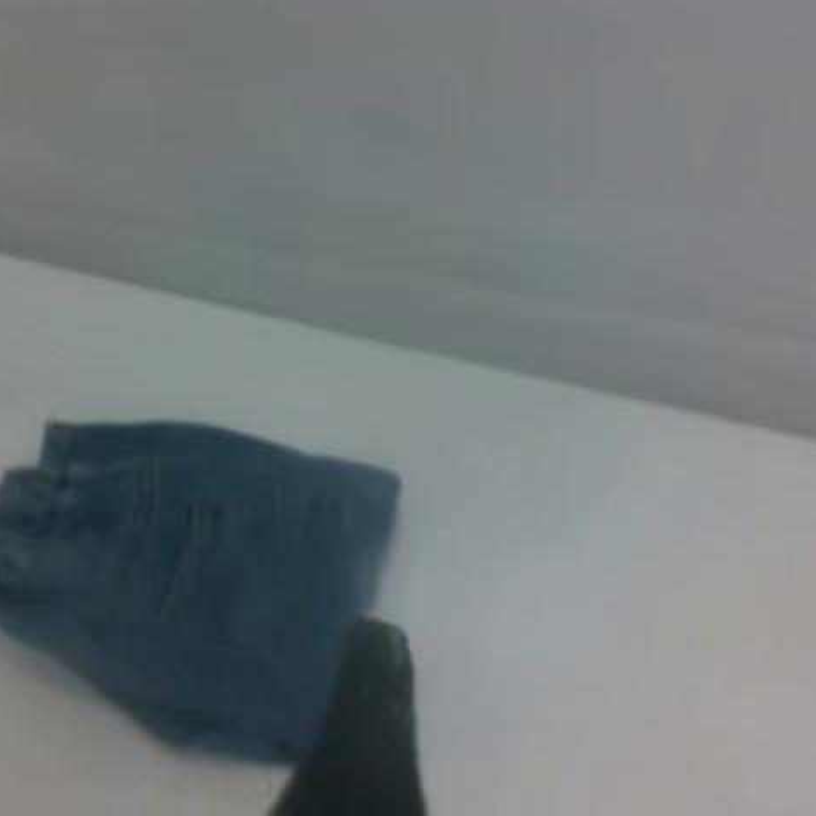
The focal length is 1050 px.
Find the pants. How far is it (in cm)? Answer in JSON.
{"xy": [196, 573], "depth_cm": 65.1}
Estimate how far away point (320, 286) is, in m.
1.00
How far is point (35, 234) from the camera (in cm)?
109.2
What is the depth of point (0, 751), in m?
0.61
